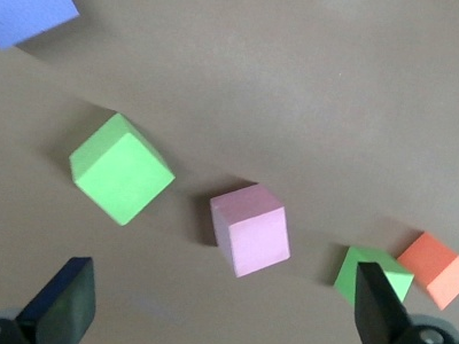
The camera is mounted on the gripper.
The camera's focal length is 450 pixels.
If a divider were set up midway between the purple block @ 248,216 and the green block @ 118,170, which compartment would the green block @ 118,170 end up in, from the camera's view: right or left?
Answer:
left
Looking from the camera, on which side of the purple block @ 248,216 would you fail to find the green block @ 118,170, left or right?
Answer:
right
